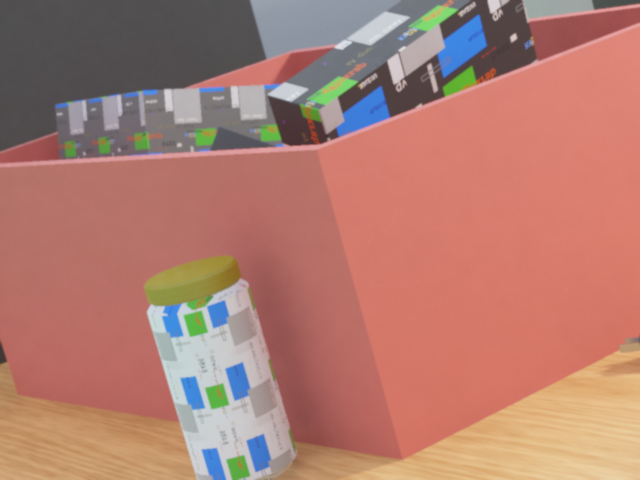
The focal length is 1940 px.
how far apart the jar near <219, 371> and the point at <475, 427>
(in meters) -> 0.18
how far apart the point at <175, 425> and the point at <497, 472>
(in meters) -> 0.39
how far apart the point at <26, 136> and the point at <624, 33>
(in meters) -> 0.76
